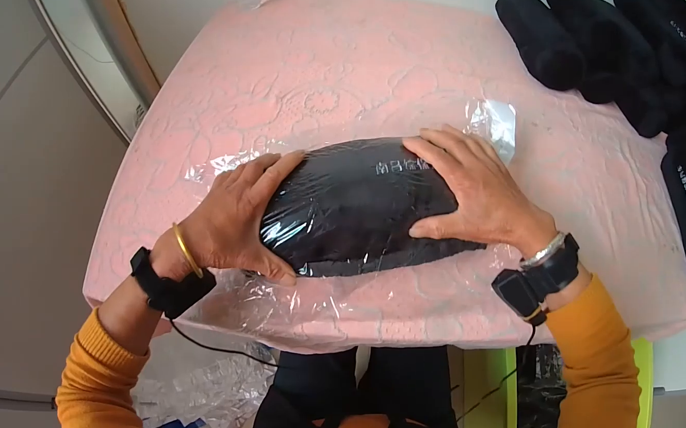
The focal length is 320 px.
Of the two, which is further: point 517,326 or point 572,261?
point 517,326

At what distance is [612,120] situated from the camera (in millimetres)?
500

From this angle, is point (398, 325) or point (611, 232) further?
point (611, 232)

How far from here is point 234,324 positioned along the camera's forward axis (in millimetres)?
326

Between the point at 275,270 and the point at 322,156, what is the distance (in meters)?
0.127

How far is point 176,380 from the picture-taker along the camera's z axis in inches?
31.80

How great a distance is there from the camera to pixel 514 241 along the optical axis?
275 mm

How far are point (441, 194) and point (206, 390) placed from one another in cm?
93.5

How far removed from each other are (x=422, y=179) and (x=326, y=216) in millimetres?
102

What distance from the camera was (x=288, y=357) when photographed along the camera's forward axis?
0.522 meters

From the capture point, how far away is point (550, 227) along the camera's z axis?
0.269 m

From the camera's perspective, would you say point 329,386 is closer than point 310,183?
No

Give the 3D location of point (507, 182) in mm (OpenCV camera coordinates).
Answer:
(168, -36, 295)

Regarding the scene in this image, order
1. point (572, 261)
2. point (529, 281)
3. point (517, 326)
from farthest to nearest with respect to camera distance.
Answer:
point (517, 326) → point (529, 281) → point (572, 261)

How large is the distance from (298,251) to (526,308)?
0.797 feet

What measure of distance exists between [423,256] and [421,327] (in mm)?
88

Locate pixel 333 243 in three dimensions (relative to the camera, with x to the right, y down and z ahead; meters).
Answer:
(-0.010, 0.029, 0.313)

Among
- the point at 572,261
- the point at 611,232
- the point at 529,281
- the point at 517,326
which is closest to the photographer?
the point at 572,261

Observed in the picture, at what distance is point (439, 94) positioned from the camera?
1.659 feet

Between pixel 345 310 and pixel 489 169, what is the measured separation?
0.221 m

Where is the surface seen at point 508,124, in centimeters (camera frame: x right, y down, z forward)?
(23.4, -13.3, 39.6)

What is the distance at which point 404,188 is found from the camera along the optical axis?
307mm

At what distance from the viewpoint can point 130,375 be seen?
0.772 ft
